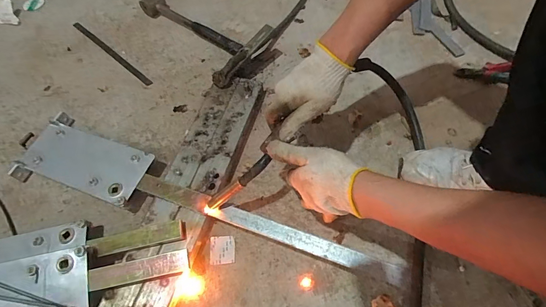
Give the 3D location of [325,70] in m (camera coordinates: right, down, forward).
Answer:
(0.072, -0.114, 0.445)

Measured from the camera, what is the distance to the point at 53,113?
2.195 feet

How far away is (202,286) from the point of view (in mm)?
506

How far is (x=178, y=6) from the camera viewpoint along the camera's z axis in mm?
819

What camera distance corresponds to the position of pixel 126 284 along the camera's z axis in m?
0.468

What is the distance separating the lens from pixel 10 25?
78.8cm

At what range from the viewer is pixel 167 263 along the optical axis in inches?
18.46

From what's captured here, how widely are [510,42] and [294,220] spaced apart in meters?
0.633

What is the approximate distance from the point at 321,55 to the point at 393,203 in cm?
22.5

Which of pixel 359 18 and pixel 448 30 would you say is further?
pixel 448 30

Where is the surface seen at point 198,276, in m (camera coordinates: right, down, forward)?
(-0.118, 0.195, 0.513)

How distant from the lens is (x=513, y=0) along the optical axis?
793 millimetres

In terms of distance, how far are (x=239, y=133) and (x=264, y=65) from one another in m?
0.206

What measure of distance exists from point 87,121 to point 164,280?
1.241 feet

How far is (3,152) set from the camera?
2.066ft

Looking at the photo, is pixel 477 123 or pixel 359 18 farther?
pixel 477 123

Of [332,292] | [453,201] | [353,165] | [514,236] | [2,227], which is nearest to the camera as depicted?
[514,236]

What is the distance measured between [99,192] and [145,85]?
264 millimetres

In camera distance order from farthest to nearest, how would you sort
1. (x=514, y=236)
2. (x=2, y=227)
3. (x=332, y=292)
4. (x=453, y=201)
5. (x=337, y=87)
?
(x=2, y=227), (x=332, y=292), (x=337, y=87), (x=453, y=201), (x=514, y=236)

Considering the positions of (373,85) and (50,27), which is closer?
(373,85)

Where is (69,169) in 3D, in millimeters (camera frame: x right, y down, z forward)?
(-361, 29, 577)

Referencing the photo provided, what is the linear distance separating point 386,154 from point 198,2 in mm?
599

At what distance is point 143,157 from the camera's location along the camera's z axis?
1.871ft
